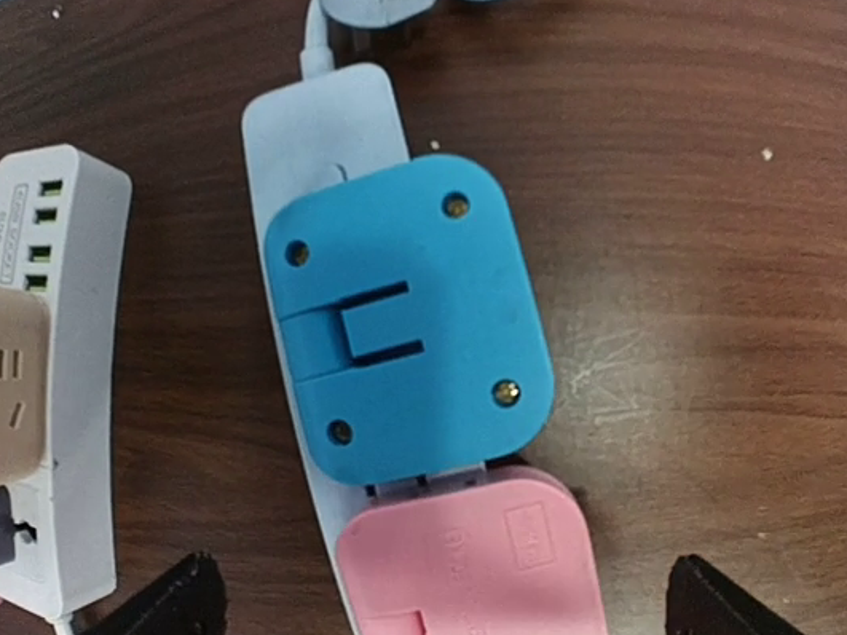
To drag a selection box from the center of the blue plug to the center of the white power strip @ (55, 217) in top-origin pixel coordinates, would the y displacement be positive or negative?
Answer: Negative
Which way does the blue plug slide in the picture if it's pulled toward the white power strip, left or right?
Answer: Left
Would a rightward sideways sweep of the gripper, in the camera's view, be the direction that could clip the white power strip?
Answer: No
